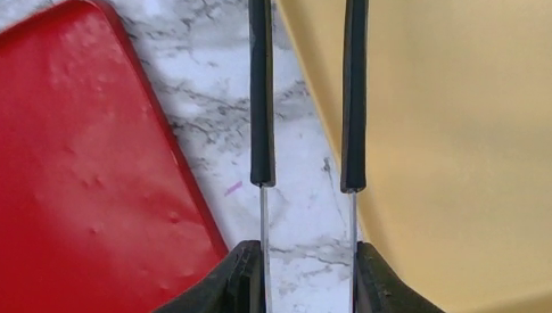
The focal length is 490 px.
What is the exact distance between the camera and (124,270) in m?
0.283

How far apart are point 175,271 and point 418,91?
161 mm

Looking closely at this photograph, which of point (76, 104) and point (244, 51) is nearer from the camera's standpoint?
point (244, 51)

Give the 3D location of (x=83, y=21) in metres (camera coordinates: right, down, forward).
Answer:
(-0.090, -0.064, 0.248)

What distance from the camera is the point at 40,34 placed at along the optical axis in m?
0.255

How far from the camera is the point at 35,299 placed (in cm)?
30.3

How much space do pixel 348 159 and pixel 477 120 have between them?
0.109 metres

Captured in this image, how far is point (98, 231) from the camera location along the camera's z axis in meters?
0.279

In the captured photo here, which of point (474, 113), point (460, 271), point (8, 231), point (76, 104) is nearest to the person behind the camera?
point (474, 113)

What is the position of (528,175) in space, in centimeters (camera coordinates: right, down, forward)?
(11.8, 0.9, 21.9)

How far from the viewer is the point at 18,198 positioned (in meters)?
0.285

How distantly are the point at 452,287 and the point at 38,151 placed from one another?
22.8 cm

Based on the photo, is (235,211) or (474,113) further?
(235,211)

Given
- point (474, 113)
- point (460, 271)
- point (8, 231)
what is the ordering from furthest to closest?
point (8, 231) > point (460, 271) > point (474, 113)

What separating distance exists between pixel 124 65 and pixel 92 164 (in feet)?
0.185

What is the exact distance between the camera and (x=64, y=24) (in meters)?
0.250

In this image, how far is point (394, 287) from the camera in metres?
0.098

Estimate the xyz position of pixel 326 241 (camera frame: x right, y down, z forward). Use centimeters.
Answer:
(2.6, 4.4, 25.4)

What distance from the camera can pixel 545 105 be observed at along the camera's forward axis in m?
0.209

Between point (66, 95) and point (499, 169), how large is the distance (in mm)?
215

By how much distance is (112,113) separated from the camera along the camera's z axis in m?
0.258

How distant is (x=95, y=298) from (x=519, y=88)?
0.835 ft

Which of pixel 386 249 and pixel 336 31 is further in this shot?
pixel 386 249
